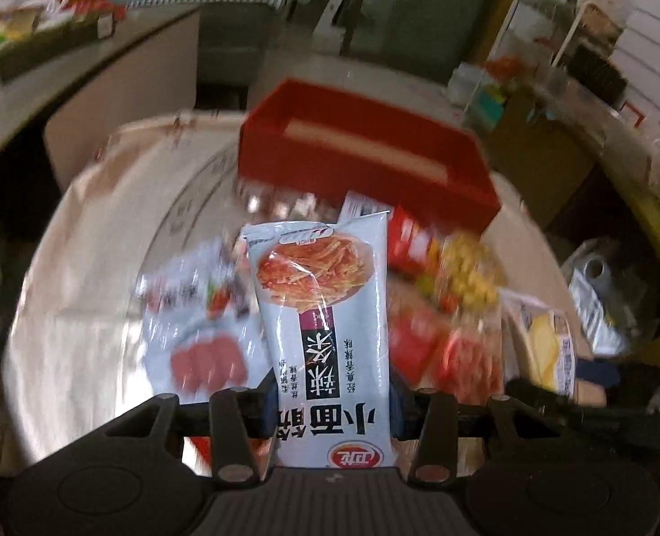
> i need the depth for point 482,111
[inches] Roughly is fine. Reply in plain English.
In this image, the depth of point 482,111 is roughly 45 inches.
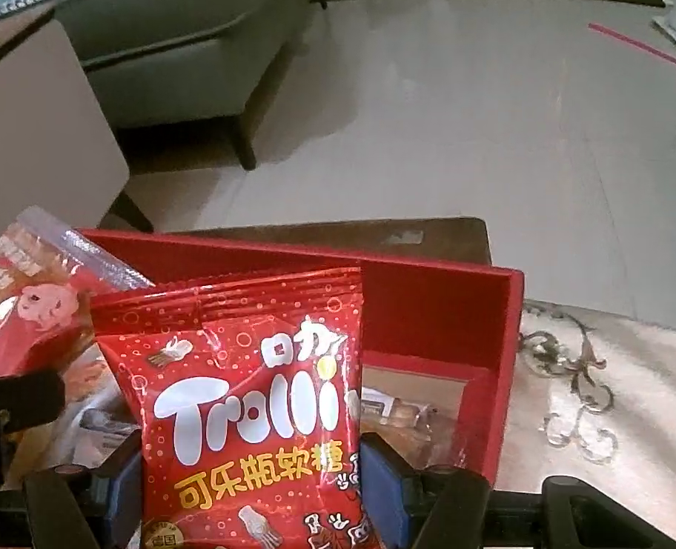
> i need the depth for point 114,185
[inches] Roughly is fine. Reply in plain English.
In this image, the depth of point 114,185 is roughly 29 inches.
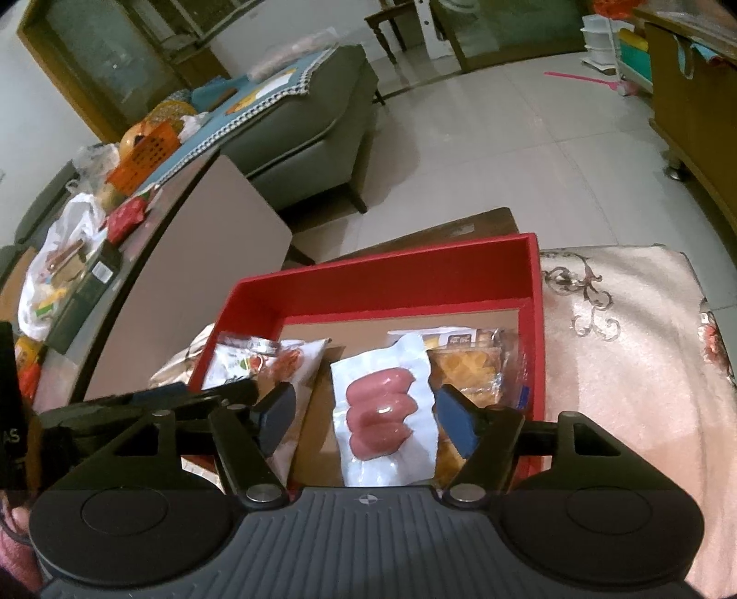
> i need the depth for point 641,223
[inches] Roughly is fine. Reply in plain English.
In this image, the depth of point 641,223 is roughly 20 inches.
